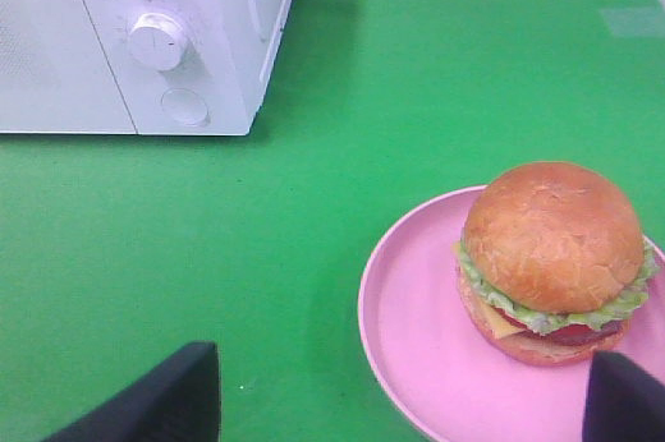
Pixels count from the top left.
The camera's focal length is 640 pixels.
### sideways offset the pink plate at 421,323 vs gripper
right by 12 millimetres

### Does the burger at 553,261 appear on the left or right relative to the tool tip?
right

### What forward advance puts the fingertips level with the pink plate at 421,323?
about 251 millimetres

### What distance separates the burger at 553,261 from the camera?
about 322 millimetres

